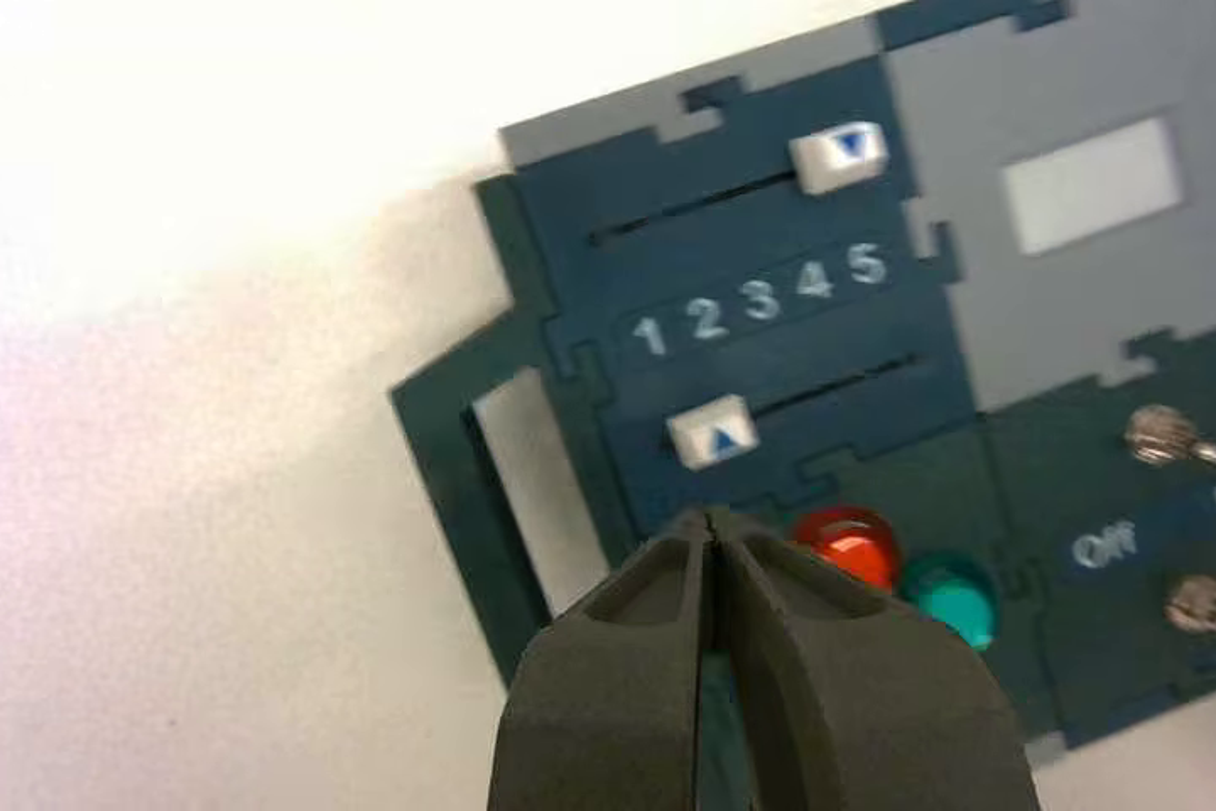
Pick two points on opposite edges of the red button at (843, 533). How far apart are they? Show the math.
Physical size ~ 2.9 cm
Endpoints: (807, 514), (901, 564)
Size in the image = sqrt((901 - 807)**2 + (564 - 514)**2) = 106 px
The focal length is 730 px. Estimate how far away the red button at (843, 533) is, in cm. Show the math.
Depth = focal length * physical size / size in the image = 730 * 2.9 / 106 = 20.0 cm
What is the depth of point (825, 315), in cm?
19.0
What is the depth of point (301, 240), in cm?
25.5
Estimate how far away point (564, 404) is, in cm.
18.5
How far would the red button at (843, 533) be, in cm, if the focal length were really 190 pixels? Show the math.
Depth = focal length * physical size / size in the image = 190 * 2.9 / 106 = 5.2 cm
